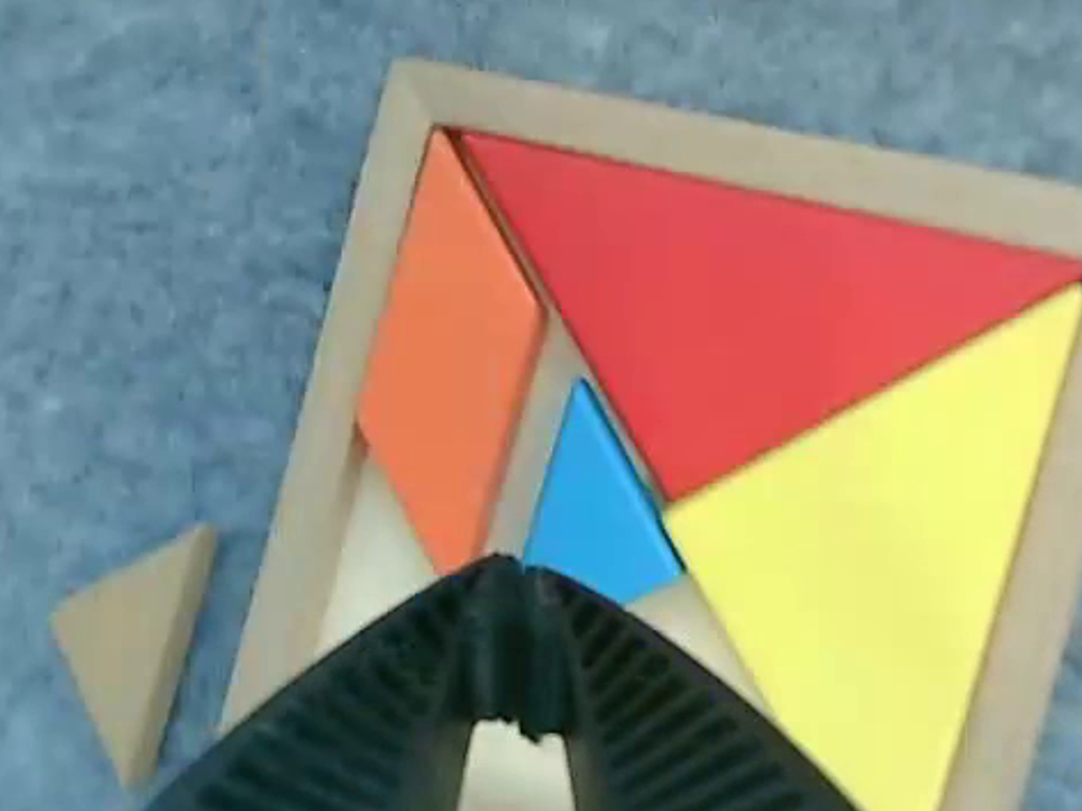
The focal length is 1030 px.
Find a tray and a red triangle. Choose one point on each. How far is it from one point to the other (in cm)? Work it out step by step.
Tray: pixel (746, 138), depth: about 15.4 cm
Red triangle: pixel (746, 312), depth: about 15.2 cm
Difference in the image plane: about 2.6 cm
Depth difference = 15.4 - 15.2 = 0.2 cm
Distance = sqrt(difference in the image plane^2 + depth difference^2) = sqrt(2.6^2 + 0.2^2) = 2.6 cm
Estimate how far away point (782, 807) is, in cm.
8.6
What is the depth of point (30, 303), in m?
0.192
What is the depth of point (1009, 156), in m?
0.154
